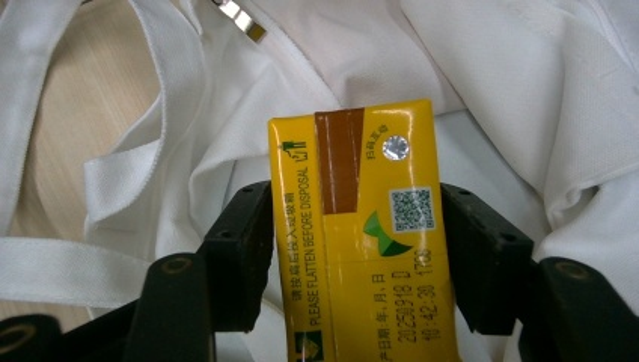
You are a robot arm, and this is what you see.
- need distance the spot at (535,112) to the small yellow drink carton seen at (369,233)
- 13.3cm.
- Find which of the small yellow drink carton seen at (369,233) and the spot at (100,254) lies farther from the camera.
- The spot at (100,254).
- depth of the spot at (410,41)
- 17.9cm.
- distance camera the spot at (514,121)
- 16.4cm.
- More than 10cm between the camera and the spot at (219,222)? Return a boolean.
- False
